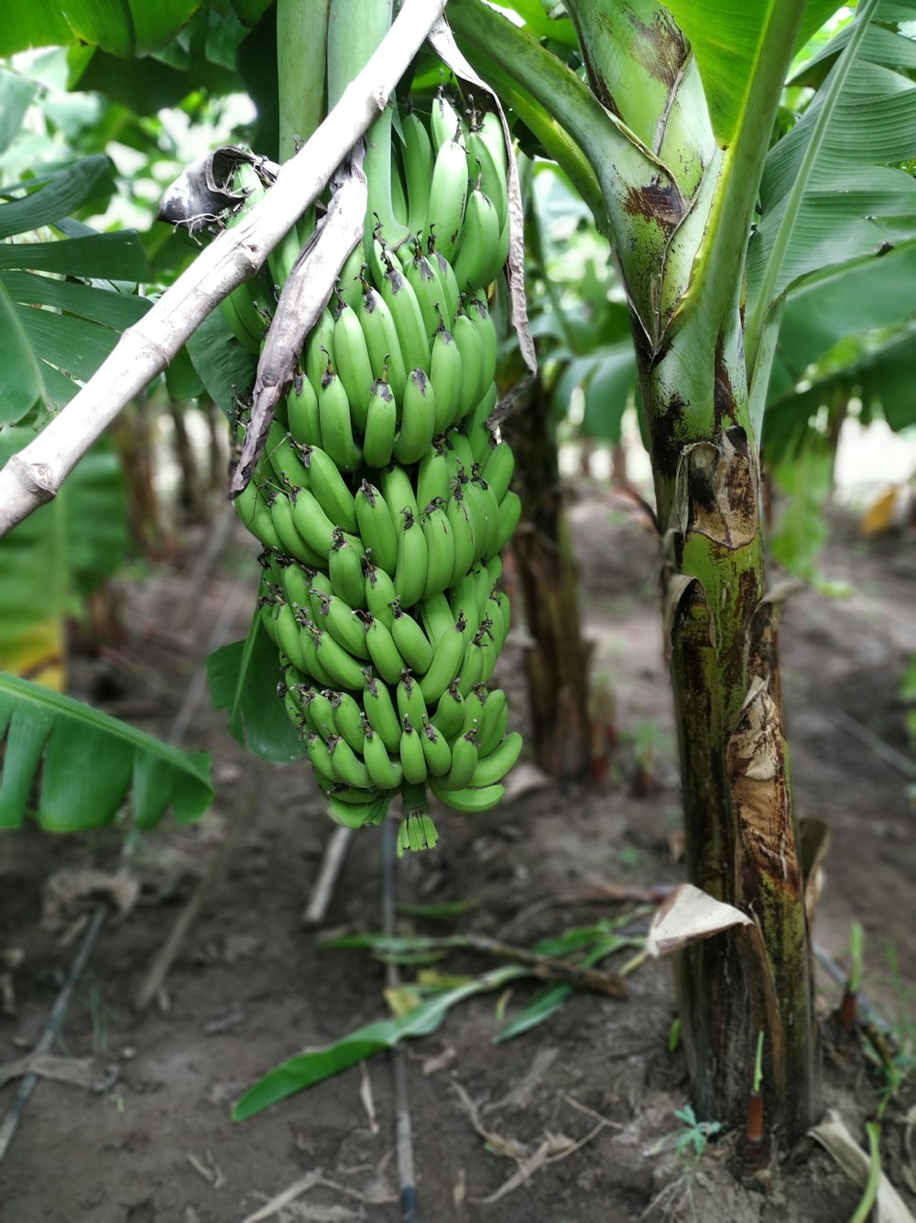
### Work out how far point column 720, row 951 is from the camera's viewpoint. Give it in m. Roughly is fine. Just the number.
1.38

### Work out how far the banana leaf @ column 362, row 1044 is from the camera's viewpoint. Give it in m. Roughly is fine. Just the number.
1.77

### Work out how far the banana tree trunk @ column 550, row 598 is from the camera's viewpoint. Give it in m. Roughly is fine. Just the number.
2.46

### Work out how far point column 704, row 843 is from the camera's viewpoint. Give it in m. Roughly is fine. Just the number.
1.36

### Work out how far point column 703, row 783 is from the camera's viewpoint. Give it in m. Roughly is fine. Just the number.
1.34

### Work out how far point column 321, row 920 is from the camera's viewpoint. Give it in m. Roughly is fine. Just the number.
2.25

